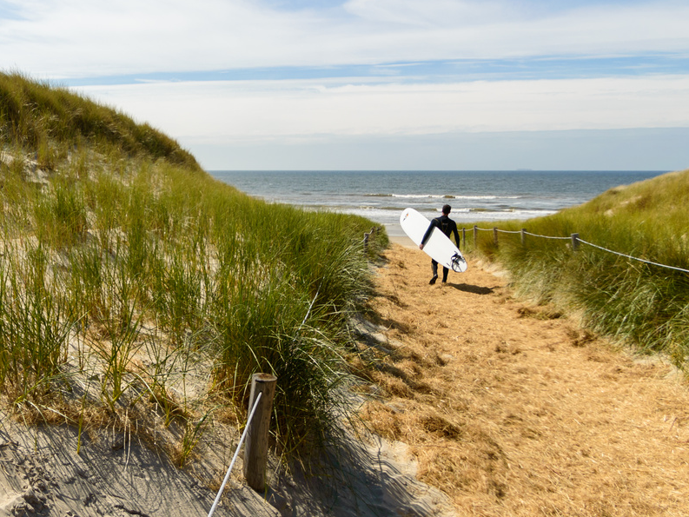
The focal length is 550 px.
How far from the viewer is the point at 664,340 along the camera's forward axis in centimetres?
686

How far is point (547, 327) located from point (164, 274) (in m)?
6.06

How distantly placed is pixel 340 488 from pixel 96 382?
1.52 meters

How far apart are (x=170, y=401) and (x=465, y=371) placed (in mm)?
3919

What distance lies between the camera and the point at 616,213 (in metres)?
12.4

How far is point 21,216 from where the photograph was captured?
4372 mm

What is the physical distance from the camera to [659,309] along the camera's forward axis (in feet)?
23.6

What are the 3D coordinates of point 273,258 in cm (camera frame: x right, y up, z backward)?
(-65, 1, -469)

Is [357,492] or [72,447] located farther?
[357,492]

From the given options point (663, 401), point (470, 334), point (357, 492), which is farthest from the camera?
point (470, 334)

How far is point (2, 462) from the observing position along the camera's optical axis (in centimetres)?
213

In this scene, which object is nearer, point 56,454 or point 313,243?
point 56,454

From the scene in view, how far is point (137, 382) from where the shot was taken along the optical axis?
9.30 ft

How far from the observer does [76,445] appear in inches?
95.9

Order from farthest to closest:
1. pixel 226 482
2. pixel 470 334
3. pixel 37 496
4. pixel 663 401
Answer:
pixel 470 334
pixel 663 401
pixel 226 482
pixel 37 496

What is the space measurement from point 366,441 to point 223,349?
123cm

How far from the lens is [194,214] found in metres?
6.39

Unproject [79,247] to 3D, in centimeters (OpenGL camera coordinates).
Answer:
(-189, 6, -356)

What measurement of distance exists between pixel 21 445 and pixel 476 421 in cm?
362

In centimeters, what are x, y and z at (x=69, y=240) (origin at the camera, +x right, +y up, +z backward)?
(-213, 12, -386)

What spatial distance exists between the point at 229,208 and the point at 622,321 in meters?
4.69

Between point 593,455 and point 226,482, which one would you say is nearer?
point 226,482

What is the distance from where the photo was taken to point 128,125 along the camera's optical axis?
12.5m
